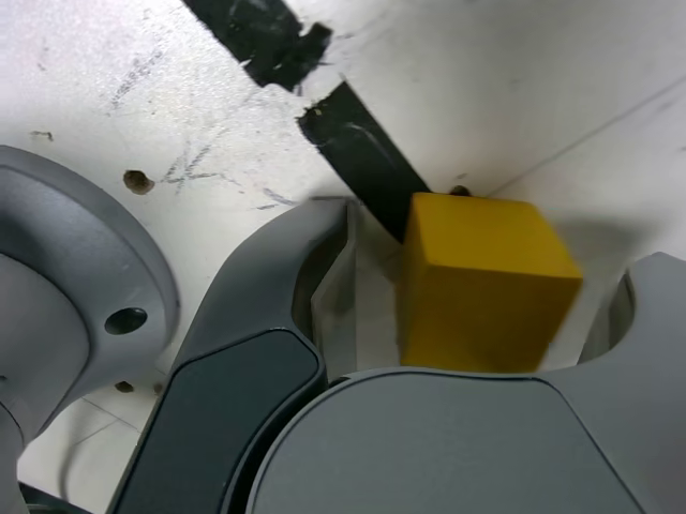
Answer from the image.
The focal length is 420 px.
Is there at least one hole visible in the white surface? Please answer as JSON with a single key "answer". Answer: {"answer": "yes"}
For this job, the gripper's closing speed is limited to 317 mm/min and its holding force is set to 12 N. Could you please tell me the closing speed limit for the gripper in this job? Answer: 317 mm/min
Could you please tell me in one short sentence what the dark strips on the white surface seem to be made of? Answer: They seem to be made of black adhesive tape.
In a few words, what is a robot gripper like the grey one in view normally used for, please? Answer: Grasping and holding objects.
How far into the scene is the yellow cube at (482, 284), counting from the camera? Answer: 9.6 cm
